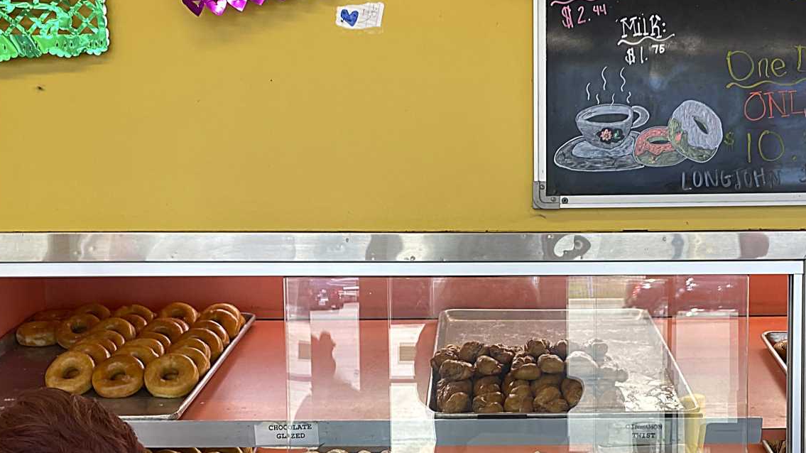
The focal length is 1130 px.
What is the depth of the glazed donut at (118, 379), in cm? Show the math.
Edge pixels: (92, 376), (144, 376)
Real span ≈ 12.8 cm
Apparent span = 144 - 92 = 52 px
Depth = focal length × real span / apparent span = 1130 × 12.8 / 52 = 278.2 cm
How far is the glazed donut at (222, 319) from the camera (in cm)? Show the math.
Edge pixels: (202, 309), (242, 328)
Real span ≈ 12.9 cm
Apparent span = √((242 - 202)² + (328 - 309)²) = 44 px
Depth = focal length × real span / apparent span = 1130 × 12.9 / 44 = 331.3 cm
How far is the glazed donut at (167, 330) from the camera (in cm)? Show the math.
Edge pixels: (139, 335), (189, 326)
Real span ≈ 14.3 cm
Apparent span = √((189 - 139)² + (335 - 326)²) = 51 px
Depth = focal length × real span / apparent span = 1130 × 14.3 / 51 = 316.8 cm
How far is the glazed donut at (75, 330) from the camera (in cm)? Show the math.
Edge pixels: (56, 344), (93, 314)
Real span ≈ 13.4 cm
Apparent span = √((93 - 56)² + (344 - 314)²) = 48 px
Depth = focal length × real span / apparent span = 1130 × 13.4 / 48 = 315.5 cm
